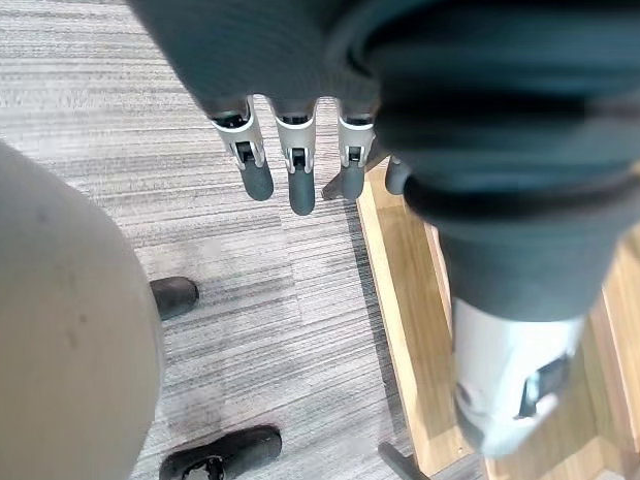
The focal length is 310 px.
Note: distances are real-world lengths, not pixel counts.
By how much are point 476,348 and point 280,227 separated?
0.531m

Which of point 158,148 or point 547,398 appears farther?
point 158,148

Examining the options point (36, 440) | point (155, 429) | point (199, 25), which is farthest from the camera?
point (155, 429)

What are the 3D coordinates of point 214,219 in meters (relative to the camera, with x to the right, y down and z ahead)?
(-0.183, -0.035, 0.548)

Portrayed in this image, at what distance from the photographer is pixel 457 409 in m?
0.083

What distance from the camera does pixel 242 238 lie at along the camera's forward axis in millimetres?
560

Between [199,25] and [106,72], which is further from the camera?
[106,72]

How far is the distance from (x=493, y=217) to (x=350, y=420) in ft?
2.094

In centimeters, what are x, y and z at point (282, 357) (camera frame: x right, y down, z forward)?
(-6.7, 21.2, 55.8)

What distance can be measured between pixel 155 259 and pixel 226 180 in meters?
0.178

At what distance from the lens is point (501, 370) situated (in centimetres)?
6.6

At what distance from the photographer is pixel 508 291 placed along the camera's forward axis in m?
0.059

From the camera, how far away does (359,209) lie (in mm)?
549

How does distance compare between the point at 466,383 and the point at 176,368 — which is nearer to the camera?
the point at 466,383

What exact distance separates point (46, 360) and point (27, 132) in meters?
0.517

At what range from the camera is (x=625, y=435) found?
224 millimetres

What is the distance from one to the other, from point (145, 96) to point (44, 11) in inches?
7.36

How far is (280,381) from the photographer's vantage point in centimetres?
55.1

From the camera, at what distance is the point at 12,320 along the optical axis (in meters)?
0.115

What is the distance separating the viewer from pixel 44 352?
0.124 metres

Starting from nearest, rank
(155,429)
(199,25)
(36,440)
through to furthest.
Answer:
(199,25)
(36,440)
(155,429)

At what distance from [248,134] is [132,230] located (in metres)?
0.463

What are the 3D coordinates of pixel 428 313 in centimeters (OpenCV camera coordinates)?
(19.4, 13.0, 54.5)
